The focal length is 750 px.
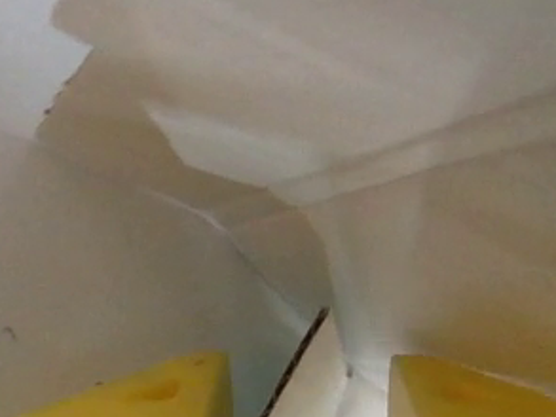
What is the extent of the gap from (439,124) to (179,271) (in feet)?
0.175

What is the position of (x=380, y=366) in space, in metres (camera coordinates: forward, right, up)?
(0.106, 0.014, -0.021)

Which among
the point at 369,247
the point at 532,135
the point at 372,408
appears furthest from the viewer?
the point at 372,408

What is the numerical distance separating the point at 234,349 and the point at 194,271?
12mm

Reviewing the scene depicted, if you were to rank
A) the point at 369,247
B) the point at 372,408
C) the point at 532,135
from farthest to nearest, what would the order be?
the point at 372,408 → the point at 369,247 → the point at 532,135

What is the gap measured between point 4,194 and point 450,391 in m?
0.060

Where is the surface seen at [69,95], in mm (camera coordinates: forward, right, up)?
(97, -27, 15)

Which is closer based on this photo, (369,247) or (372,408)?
(369,247)

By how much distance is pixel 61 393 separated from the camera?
0.322 feet

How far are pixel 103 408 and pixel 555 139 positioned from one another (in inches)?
2.02

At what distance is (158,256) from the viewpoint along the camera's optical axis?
0.105 m

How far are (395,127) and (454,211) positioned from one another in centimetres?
1.1

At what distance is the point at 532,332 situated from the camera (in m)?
0.079

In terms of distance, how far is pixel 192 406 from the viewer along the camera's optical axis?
3.11 inches

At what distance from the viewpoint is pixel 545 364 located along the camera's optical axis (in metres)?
0.082

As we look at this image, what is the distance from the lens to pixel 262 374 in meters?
0.109

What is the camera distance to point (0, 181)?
9.8 cm

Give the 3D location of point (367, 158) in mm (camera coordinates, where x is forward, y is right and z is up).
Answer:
(72, 9, 5)

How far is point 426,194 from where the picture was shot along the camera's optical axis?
71 mm

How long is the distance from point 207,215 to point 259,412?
0.028 meters

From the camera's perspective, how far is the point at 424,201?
0.237ft

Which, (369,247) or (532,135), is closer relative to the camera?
(532,135)
